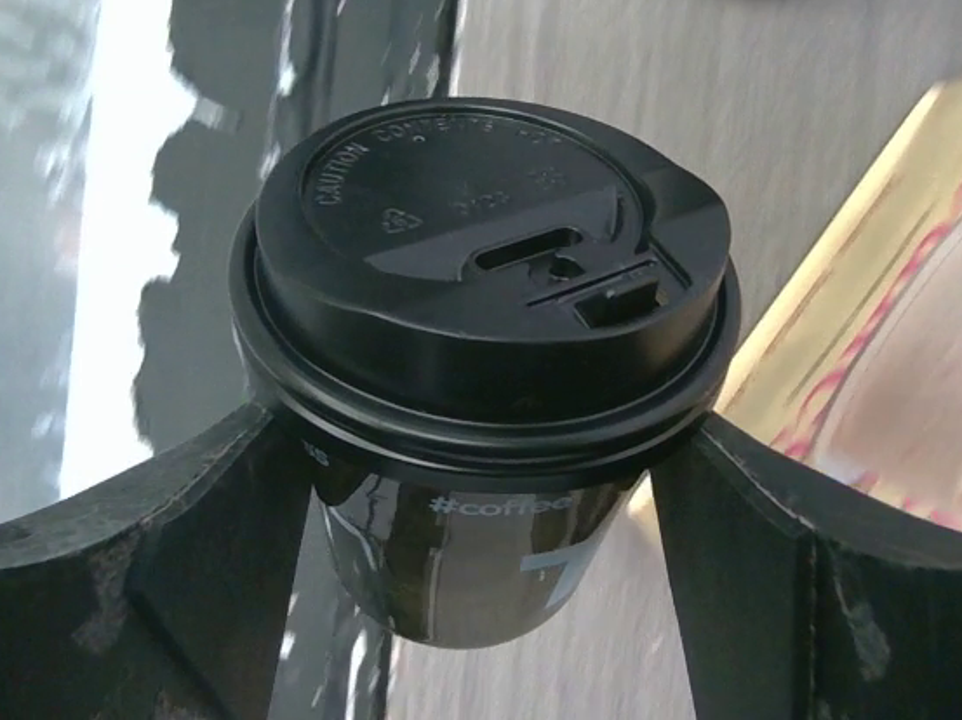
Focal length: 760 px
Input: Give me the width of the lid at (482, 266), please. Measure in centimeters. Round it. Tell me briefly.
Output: Around 7 centimeters across.
